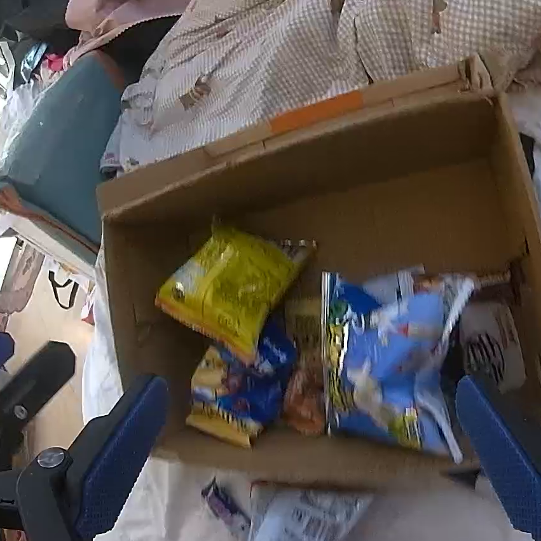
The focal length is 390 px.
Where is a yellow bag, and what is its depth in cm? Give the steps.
Position in the image: (237, 278)
Opposite edges: (202, 333), (254, 236)
Span in the image = √((254 - 202)² + (333 - 236)²) = 110 px
Physical span ≈ 7.9 cm
Depth = focal length · physical span / span in the image = 390 · 7.9 / 110 = 28.0 cm
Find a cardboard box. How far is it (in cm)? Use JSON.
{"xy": [407, 171], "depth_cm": 27.5}
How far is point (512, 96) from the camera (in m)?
0.349
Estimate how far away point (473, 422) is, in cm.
9.6
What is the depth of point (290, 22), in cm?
43.3
